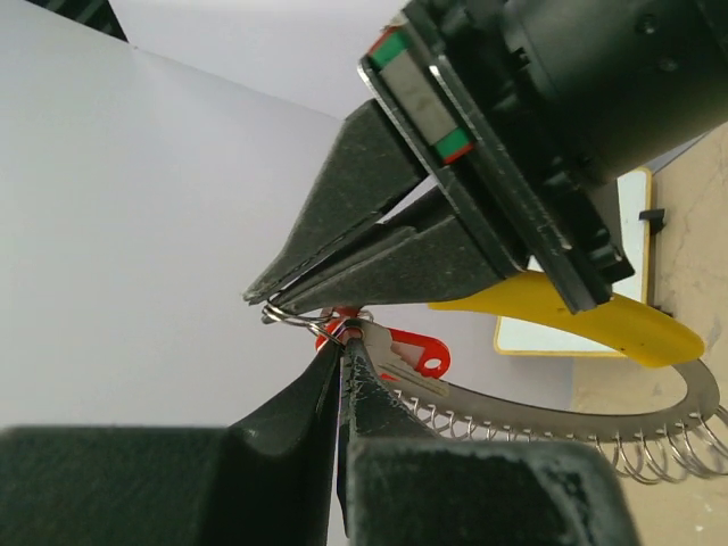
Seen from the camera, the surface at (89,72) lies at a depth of 30.6 in.
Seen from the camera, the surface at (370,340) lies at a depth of 5.8 in.
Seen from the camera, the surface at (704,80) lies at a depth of 3.5 in.
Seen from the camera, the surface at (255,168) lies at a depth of 29.9 in.
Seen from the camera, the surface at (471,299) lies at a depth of 4.5 in.
